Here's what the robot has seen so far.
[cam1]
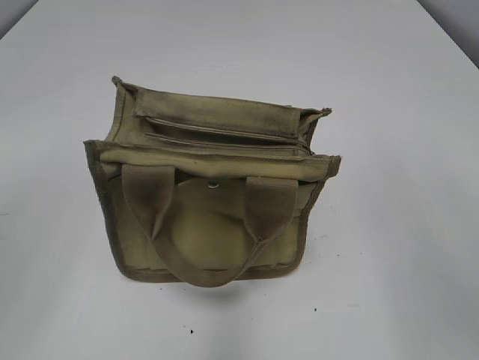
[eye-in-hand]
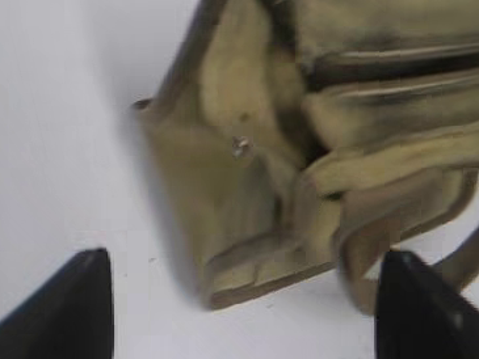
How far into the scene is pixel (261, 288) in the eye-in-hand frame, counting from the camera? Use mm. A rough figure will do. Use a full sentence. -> The distance between the lens and pixel (261, 288) in the eye-in-hand frame is 421 millimeters.
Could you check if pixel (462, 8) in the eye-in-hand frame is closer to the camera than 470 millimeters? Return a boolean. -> true
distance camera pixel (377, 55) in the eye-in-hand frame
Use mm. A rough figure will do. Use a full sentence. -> The distance from the camera to pixel (377, 55) in the eye-in-hand frame is 283 millimeters.
